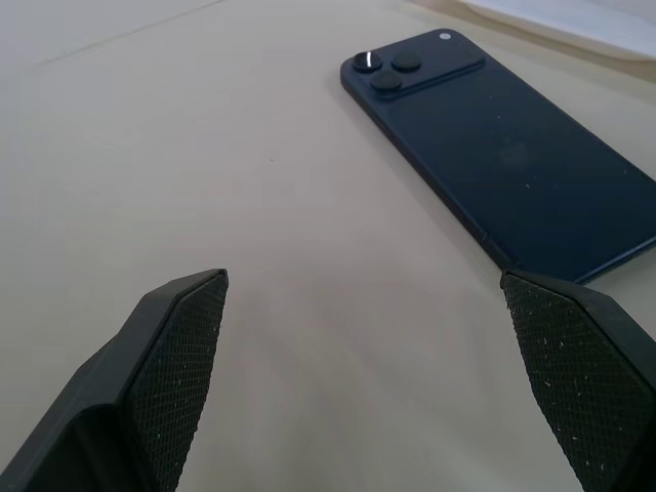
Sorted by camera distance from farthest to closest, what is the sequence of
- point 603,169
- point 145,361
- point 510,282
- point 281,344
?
1. point 603,169
2. point 281,344
3. point 510,282
4. point 145,361

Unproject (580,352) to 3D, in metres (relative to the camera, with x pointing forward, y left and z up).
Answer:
(0.071, -0.045, -0.018)

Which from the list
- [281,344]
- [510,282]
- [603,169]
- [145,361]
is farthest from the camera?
[603,169]

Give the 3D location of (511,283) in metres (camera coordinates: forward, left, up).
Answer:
(0.096, -0.044, -0.008)

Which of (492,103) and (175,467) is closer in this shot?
(175,467)

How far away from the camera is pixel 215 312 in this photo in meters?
0.094

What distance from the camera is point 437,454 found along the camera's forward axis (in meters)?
0.109

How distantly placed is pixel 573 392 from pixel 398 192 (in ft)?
0.379

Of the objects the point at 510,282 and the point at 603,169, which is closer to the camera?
the point at 510,282

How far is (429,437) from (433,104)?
14.6 centimetres

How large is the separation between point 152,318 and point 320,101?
172 mm

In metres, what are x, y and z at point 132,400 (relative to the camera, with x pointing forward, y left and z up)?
(0.056, 0.028, -0.021)

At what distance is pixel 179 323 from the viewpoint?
7.2cm

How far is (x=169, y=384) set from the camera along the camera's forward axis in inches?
2.62

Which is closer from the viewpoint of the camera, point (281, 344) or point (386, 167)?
point (281, 344)

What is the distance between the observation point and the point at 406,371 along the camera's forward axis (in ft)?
0.405

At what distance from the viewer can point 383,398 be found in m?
0.119

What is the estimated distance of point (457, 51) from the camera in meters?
0.209

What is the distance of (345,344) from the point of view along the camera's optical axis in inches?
5.09

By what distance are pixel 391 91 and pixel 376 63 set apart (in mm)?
21

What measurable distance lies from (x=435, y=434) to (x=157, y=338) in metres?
0.083

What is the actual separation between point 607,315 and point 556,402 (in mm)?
21

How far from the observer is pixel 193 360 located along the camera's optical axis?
0.078 m
